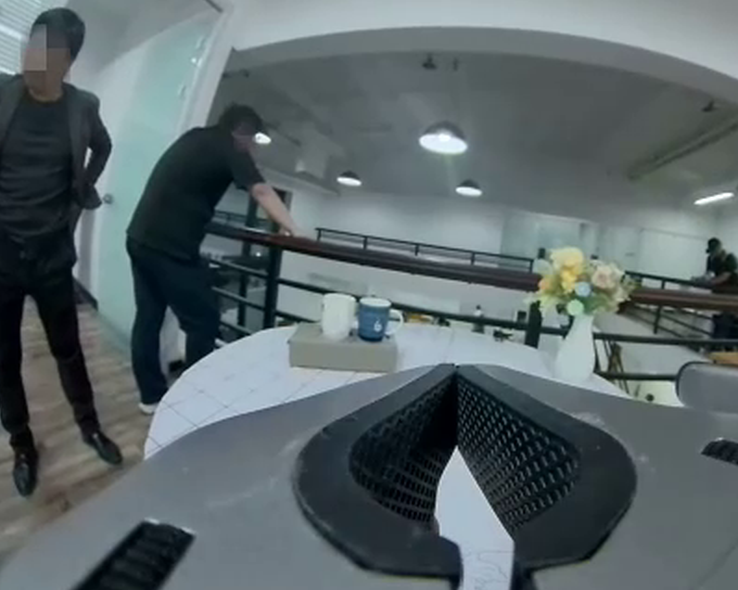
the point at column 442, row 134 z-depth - 93.7 in
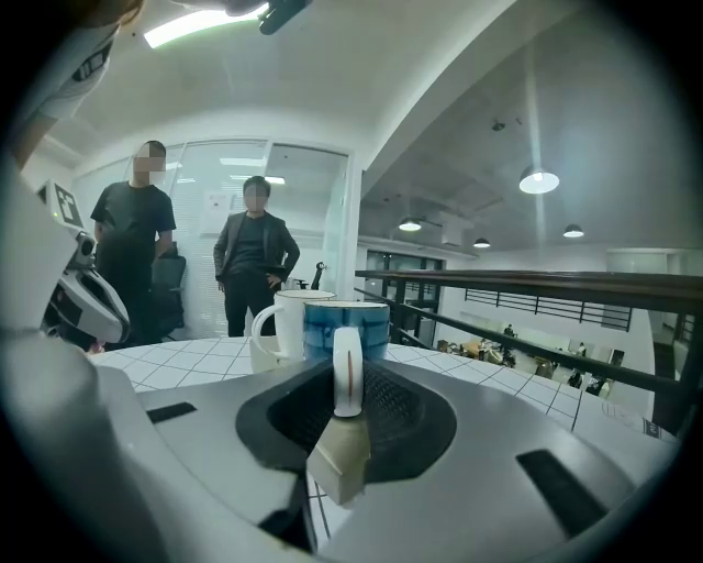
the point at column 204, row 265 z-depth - 51.3 in
